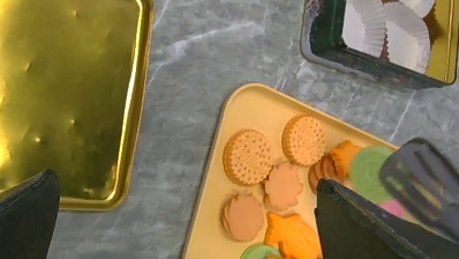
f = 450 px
To drop the tray at (6, 53) out of the shot soonest, which way should the camera pan, right or left?
Right
If this photo were rotated 360 degrees, which side would the tray at (6, 53) be on, left or right?
Left
